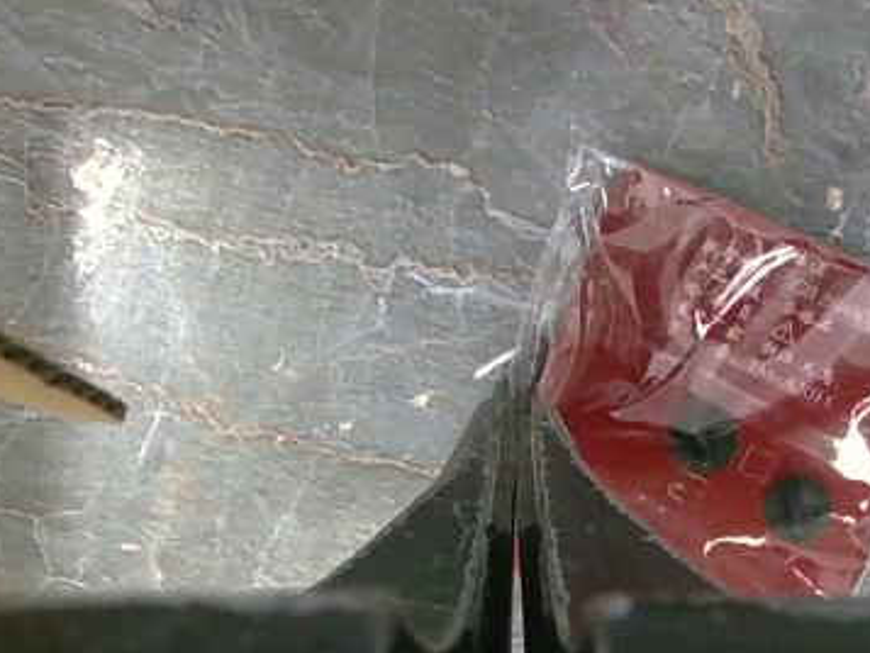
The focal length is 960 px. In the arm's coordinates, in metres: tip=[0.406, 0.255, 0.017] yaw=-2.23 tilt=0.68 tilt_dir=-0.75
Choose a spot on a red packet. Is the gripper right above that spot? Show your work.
Red packet: at (756, 391)
Where the gripper would land: (510, 414)
Offset right in the image ≈ 0.038 m
Offset up in the image ≈ 0.004 m
Image right, in the arm's axes = (cos(yaw), sin(yaw)) = (cos(-2.23), sin(-2.23)) = (-0.612, -0.790)
Image up, in the arm's axes = (-sin(yaw), cos(yaw)) = (0.790, -0.612)
Move = offset right × image right + offset up × image up = 0.038 × (-0.612, -0.790) + 0.004 × (0.790, -0.612) = (-0.020, -0.032) m
New position = tip + move = (0.406, 0.255) + (-0.020, -0.032) = (0.386, 0.223) m
Length of the move = √((-0.020)² + (-0.032)²) = 0.038 m
Lined up (within 0.02 m)? 0.038 ≥ 0.02, so no
